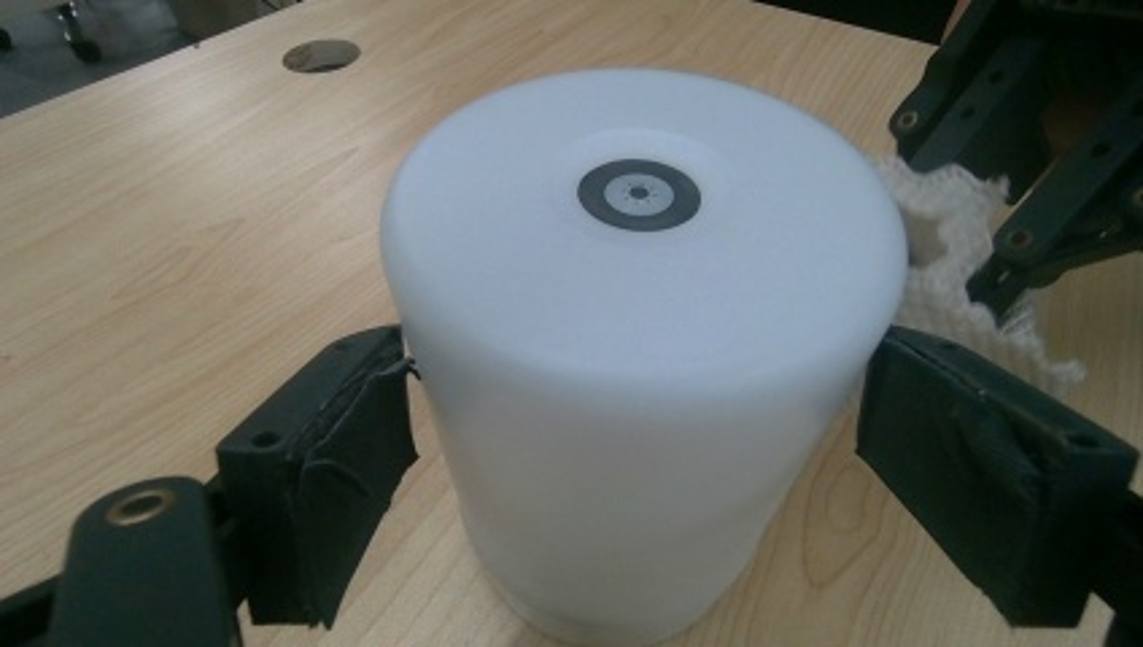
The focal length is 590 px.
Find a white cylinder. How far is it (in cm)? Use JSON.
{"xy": [642, 354], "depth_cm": 6.4}
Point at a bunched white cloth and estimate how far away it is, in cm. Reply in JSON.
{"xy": [961, 249], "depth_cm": 13.5}
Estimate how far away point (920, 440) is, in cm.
8.2
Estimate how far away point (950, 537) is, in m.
0.077
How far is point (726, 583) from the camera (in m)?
0.136
